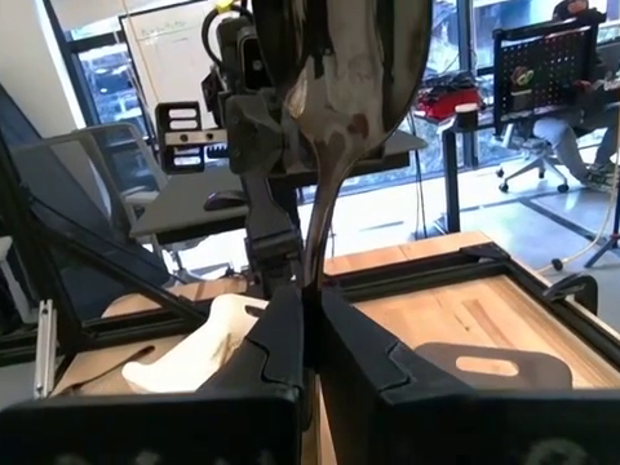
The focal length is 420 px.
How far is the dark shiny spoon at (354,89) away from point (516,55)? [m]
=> 2.24 meters.
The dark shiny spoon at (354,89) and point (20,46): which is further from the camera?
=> Point (20,46).
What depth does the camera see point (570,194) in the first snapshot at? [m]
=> 3.06 meters.
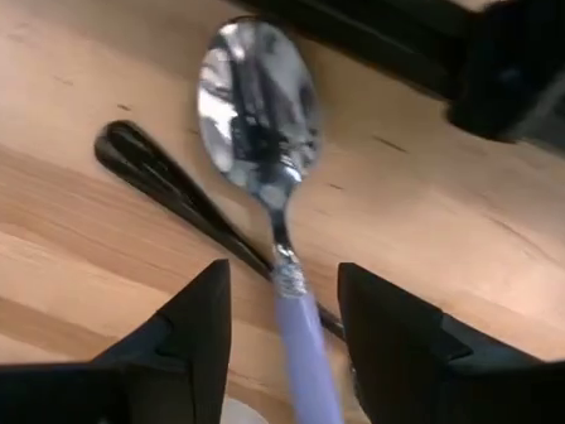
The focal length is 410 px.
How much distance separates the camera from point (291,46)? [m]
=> 0.11 meters.
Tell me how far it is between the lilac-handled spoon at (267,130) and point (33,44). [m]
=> 0.08 meters.
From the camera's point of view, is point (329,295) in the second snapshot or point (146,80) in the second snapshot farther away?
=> Point (329,295) in the second snapshot.
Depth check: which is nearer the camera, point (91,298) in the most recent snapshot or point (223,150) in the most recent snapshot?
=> Point (223,150) in the most recent snapshot.
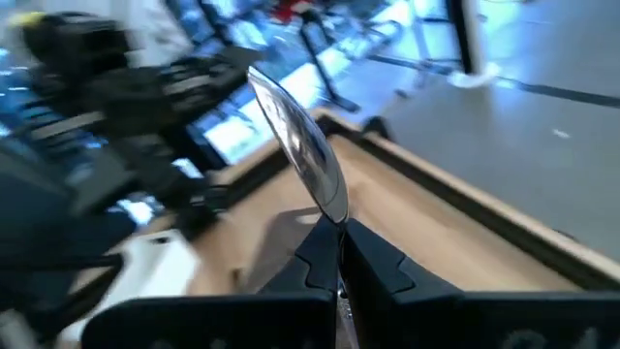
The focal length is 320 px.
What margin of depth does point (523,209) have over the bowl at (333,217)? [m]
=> 1.25 meters.
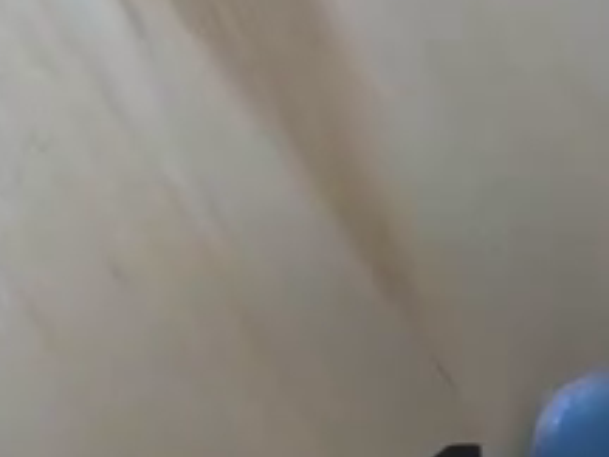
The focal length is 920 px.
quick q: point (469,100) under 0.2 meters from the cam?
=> Yes.
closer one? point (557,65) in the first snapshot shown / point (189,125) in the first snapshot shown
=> Point (189,125) in the first snapshot shown.
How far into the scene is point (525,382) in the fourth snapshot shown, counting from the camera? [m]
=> 0.11 meters.
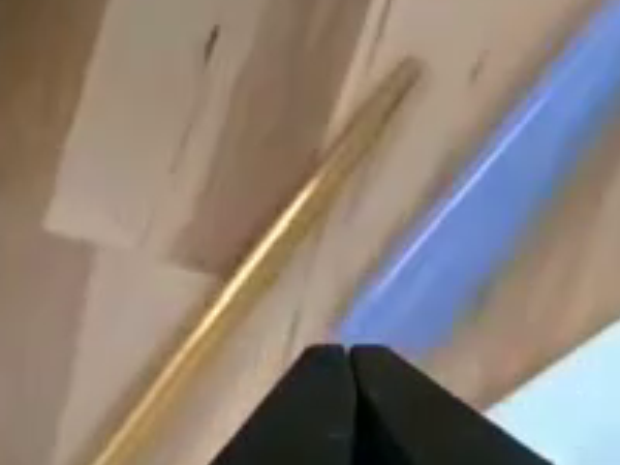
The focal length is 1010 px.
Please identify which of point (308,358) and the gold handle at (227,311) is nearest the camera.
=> Point (308,358).
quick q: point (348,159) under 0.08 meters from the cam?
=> No.
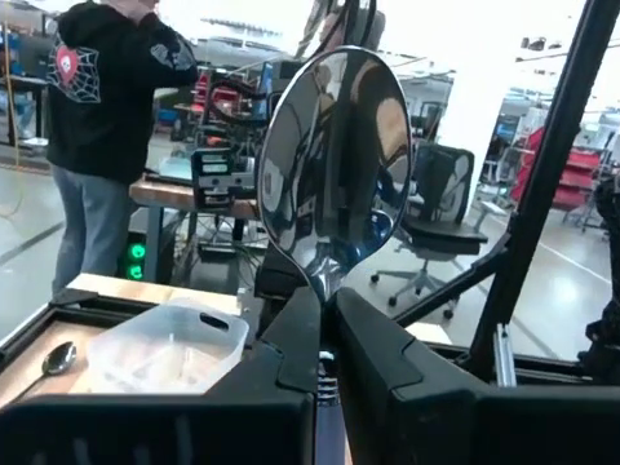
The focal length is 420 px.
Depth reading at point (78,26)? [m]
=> 1.29 meters.
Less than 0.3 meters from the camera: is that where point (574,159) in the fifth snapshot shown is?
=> Yes.
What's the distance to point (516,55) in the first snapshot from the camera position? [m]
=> 1.97 meters.
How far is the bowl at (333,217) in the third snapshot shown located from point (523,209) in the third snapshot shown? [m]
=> 1.54 meters.
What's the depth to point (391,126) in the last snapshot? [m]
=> 0.11 meters.
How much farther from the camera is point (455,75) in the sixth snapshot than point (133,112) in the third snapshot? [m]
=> 4.71 meters.
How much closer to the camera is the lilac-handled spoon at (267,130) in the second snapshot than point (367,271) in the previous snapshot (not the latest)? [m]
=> 0.07 meters.
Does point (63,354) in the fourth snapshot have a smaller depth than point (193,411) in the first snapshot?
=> No.
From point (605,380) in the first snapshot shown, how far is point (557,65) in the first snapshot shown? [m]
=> 2.00 meters.
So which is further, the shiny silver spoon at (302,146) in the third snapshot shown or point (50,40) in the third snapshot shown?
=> Point (50,40) in the third snapshot shown.
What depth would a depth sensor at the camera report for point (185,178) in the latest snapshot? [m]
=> 1.77 meters.
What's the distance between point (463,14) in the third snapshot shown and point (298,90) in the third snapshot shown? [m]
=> 1.80 meters.
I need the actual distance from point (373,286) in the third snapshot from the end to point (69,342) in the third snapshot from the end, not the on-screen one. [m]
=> 0.04 meters.
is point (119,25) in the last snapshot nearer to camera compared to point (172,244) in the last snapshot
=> Yes.
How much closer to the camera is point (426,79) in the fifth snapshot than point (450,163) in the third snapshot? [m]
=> 1.54 meters.
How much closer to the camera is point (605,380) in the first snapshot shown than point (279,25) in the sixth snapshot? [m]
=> 4.28 meters.
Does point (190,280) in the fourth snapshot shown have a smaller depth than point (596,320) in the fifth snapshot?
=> Yes.
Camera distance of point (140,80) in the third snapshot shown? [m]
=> 0.32 meters.
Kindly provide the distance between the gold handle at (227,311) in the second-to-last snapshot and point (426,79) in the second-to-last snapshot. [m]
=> 0.06 meters.
